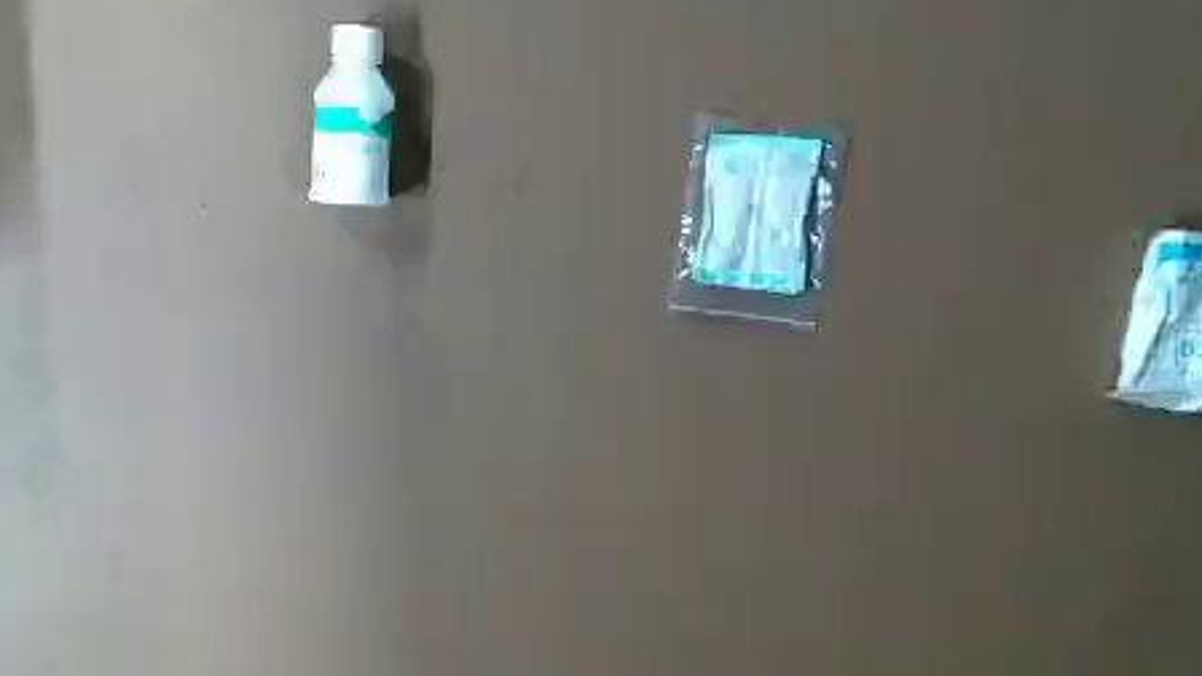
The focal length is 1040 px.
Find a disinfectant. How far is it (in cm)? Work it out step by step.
Position in the image: (355, 97)
Edge pixels: (348, 205), (358, 26)
Size in the image = sqrt((358 - 348)^2 + (205 - 26)^2) = 179 px
Real size: about 10.0 cm
Depth = focal length * real size / size in the image = 1040 * 10.0 / 179 = 58.1 cm
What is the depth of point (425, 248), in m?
0.627
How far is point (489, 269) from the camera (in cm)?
62.8
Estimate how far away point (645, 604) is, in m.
0.657
